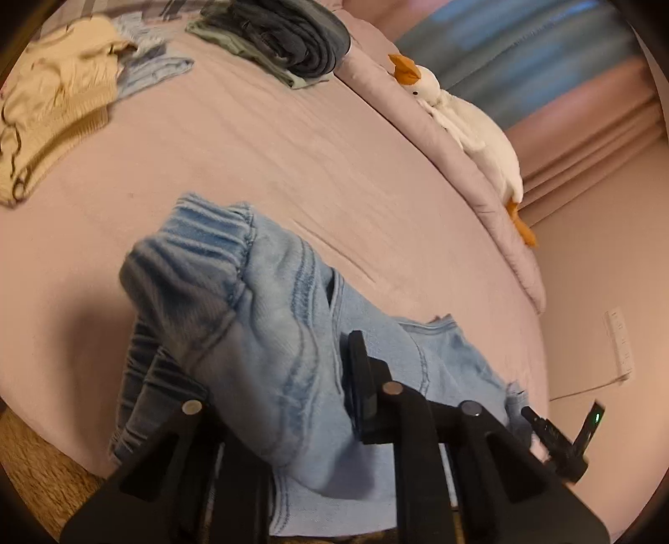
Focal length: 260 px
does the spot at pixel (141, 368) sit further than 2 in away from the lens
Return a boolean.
True
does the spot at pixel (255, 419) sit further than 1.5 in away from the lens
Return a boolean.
True
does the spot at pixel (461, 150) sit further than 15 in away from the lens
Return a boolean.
True
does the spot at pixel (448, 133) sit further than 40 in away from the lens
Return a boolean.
False
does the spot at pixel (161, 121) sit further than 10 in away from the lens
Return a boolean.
False
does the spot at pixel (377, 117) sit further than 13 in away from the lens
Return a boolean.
True
